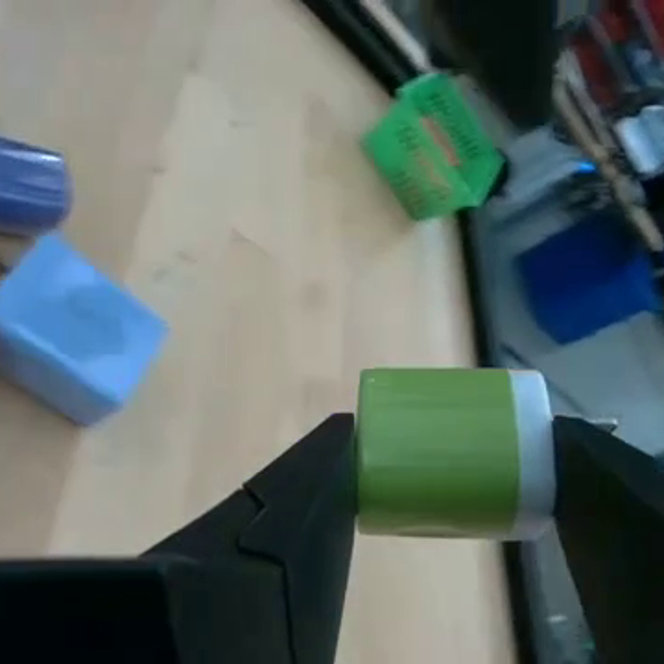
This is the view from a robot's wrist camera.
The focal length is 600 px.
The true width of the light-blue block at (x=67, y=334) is fifty-four millimetres.
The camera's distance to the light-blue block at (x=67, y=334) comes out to two hundred millimetres.
